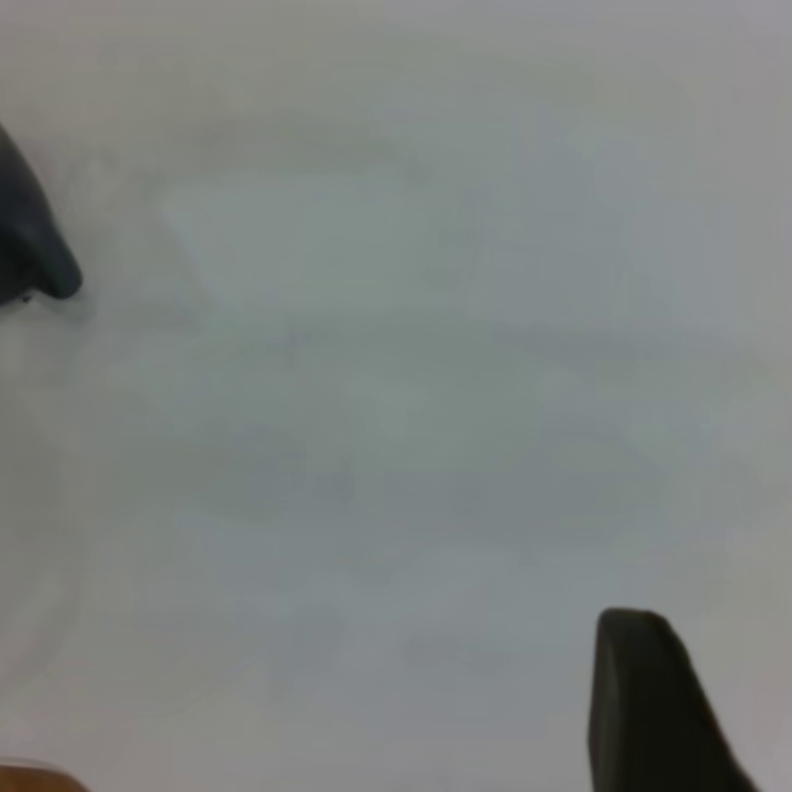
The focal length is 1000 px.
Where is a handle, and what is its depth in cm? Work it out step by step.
Pixel: (33, 235)
Edges: (28, 261), (63, 239)
Span in the image = √((63 - 28)² + (261 - 239)²) = 41 px
Physical span ≈ 2.1 cm
Distance = focal length × physical span / span in the image = 1000 × 2.1 / 41 = 51.2 cm
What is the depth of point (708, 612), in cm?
47.4
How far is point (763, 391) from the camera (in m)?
0.532
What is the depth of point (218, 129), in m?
0.607
